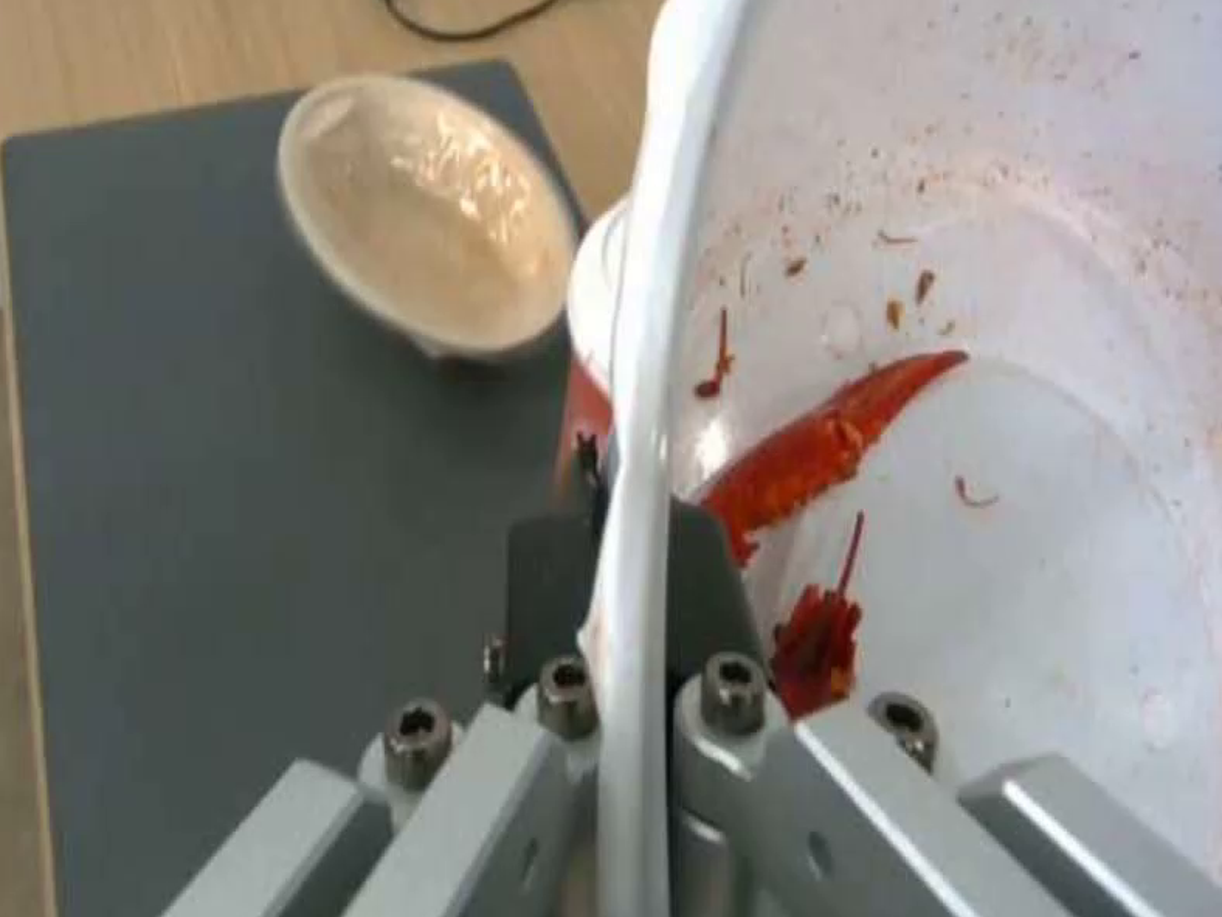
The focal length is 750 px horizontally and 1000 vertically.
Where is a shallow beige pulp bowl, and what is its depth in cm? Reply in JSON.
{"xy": [427, 211], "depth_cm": 52.5}
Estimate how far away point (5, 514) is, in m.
1.20
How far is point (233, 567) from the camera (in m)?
0.42
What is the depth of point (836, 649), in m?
0.17
